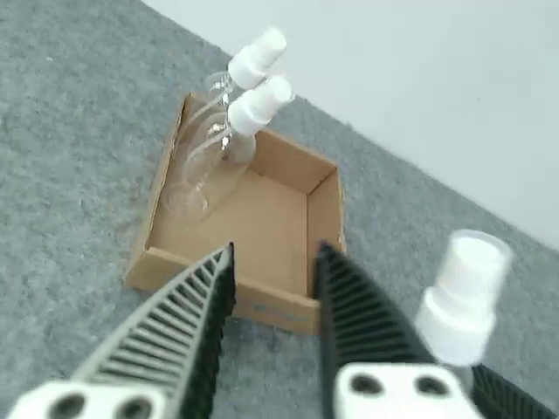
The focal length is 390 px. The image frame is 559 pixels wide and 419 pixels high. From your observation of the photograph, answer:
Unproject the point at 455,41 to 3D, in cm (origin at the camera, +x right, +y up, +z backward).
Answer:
(20.1, 19.7, -45.0)

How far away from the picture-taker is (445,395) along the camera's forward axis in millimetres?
70

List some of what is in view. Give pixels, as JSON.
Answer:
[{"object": "cardboard box", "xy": [263, 219]}]

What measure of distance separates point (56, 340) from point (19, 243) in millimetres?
62

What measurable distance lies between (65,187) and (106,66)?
0.123 metres

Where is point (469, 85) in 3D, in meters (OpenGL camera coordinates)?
(0.242, 0.164, -0.502)

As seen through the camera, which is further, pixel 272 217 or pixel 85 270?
pixel 272 217

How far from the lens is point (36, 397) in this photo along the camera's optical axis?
0.072 metres

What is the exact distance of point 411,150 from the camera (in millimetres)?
585

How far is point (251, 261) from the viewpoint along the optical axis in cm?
32.3

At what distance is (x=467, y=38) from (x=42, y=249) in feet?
1.539

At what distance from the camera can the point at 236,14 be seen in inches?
17.11

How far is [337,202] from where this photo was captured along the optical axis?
0.368m

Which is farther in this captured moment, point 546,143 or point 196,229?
point 546,143

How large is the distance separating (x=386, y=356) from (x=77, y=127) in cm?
28.1

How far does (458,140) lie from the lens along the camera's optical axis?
0.572 m

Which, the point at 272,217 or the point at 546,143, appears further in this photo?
the point at 546,143

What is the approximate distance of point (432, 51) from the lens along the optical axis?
45.6 centimetres
